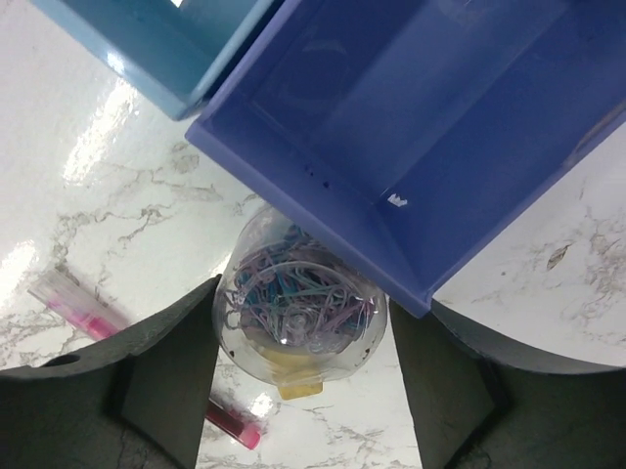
Q: how far between pixel <554, 254> and the thin red pen @ <83, 303>
A: Roughly 22.3 centimeters
Q: Distance of the thin red pen @ <83, 303> from the lens?
A: Roughly 17.9 centimeters
Q: How far are the darker blue tray @ <411, 107> and pixel <201, 295> from each other?
A: Roughly 10.6 centimeters
